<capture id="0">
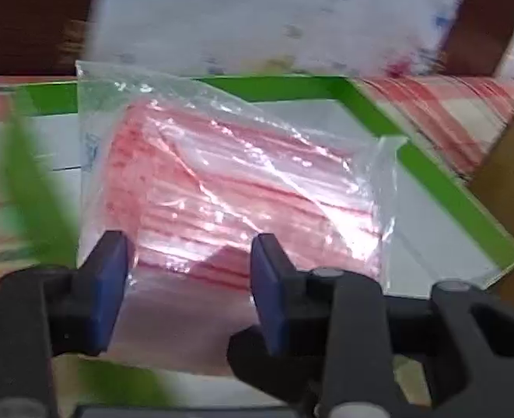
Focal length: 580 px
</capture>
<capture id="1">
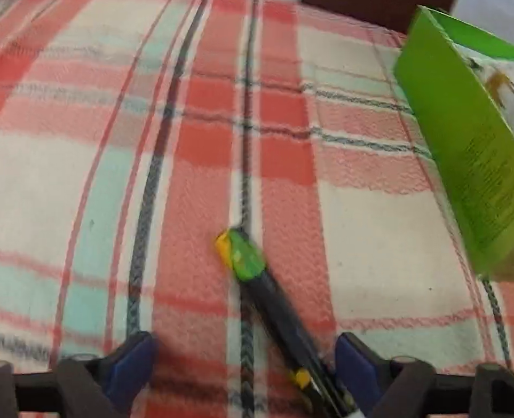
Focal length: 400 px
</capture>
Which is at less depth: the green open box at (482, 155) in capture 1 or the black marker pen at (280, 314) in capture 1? the black marker pen
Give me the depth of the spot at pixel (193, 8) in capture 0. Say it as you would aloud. four hundred thirty-three millimetres
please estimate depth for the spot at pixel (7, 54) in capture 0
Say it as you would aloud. three hundred eighty-two millimetres
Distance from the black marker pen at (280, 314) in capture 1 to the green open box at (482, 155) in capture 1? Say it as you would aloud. one hundred fifty millimetres
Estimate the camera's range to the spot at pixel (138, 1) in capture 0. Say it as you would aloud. four hundred two millimetres
